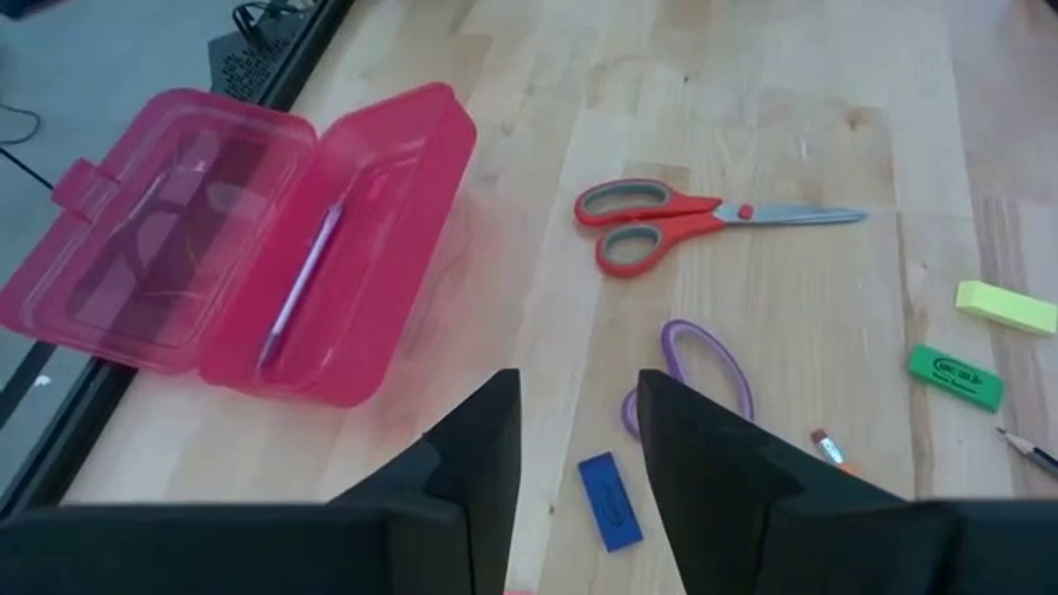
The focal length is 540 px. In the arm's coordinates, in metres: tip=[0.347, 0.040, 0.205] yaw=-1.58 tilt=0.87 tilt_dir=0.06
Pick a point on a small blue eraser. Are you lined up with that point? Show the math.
Small blue eraser: pixel (612, 504)
Where the gripper would land, going straight down: (586, 528)
Gap right in the picture ~ 0.015 m
Gap up in the picture ~ 0.011 m
Picture right, in the arm's axes = (cos(yaw), sin(yaw)) = (cos(-1.58), sin(-1.58)) = (-0.009, -1.000)
Picture up, in the arm's axes = (-sin(yaw), cos(yaw)) = (1.000, -0.009)
Move = gap right * picture right + gap up * picture up = 0.015 * (-0.009, -1.000) + 0.011 * (1.000, -0.009) = (0.011, -0.015) m
Target = tip + move = (0.347, 0.040) + (0.011, -0.015) = (0.358, 0.025) m
Length of the move = sqrt(0.011**2 + (-0.015)**2) = 0.019 m
Lined up (within 0.02 m)? 0.019 < 0.02, so yes
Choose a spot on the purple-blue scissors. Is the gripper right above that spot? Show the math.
Purple-blue scissors: pixel (678, 328)
Where the gripper would land, going straight down: (586, 528)
Gap right in the picture ~ 0.062 m
Gap up in the picture ~ 0.113 m
Picture right, in the arm's axes = (cos(yaw), sin(yaw)) = (cos(-1.58), sin(-1.58)) = (-0.009, -1.000)
Picture up, in the arm's axes = (-sin(yaw), cos(yaw)) = (1.000, -0.009)
Move = gap right * picture right + gap up * picture up = 0.062 * (-0.009, -1.000) + 0.113 * (1.000, -0.009) = (0.112, -0.063) m
Target = tip + move = (0.347, 0.040) + (0.112, -0.063) = (0.459, -0.023) m
Length of the move = sqrt(0.112**2 + (-0.063)**2) = 0.129 m
Lined up (within 0.02 m)? 0.129 >= 0.02, so no
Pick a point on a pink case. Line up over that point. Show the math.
Pink case: pixel (152, 281)
Where the gripper would land, going straight down: (586, 528)
Gap right in the picture ~ -0.299 m
Gap up in the picture ~ 0.163 m
Picture right, in the arm's axes = (cos(yaw), sin(yaw)) = (cos(-1.58), sin(-1.58)) = (-0.009, -1.000)
Picture up, in the arm's axes = (-sin(yaw), cos(yaw)) = (1.000, -0.009)
Move = gap right * picture right + gap up * picture up = -0.299 * (-0.009, -1.000) + 0.163 * (1.000, -0.009) = (0.166, 0.298) m
Target = tip + move = (0.347, 0.040) + (0.166, 0.298) = (0.513, 0.338) m
Length of the move = sqrt(0.166**2 + 0.298**2) = 0.341 m
Lined up before moving (within 0.02 m)? 0.341 >= 0.02, so no
